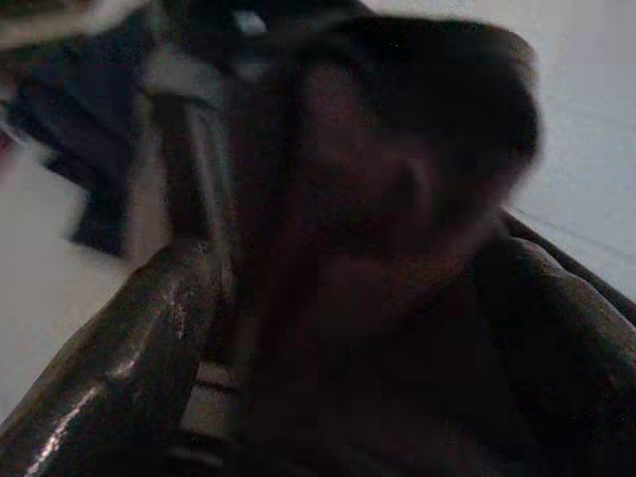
Question: Depth to the spot at x=602, y=94, please. (in centimeters)
Answer: 25.1

Question: Range to the spot at x=569, y=287? (in centimeters)
Answer: 7.2

Question: Judging from the image, how far is the spot at x=553, y=213 from the spot at x=602, y=94? (in centimeters)
Answer: 11.7

Question: depth of the spot at x=74, y=221
(in centimeters)
Answer: 22.7

Question: Which has the larger distance to the camera, the spot at x=524, y=306 or the spot at x=553, y=213?
Answer: spot at x=553, y=213

